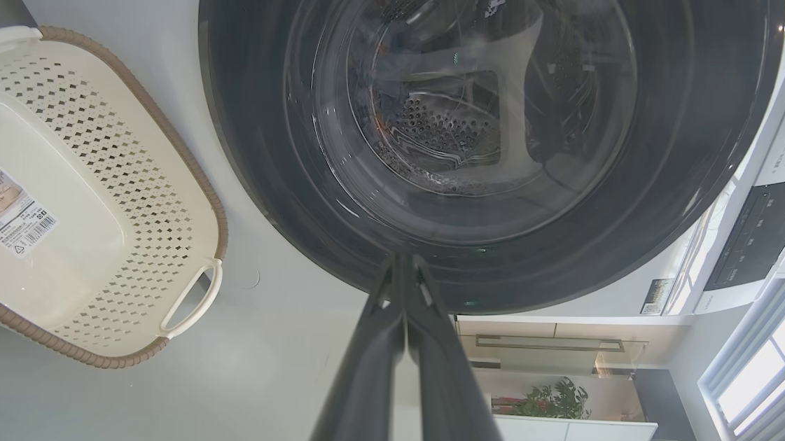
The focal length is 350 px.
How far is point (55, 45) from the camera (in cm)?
27.6
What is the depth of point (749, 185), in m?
0.32
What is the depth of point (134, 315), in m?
0.37
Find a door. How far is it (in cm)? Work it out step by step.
Position in the image: (683, 129)
Edges: (218, 135), (754, 135)
Span in the image = 754 - 218 = 536 px
Actual span ≈ 46.3 cm
Distance = focal length · actual span / span in the image = 350 · 46.3 / 536 = 30.2 cm
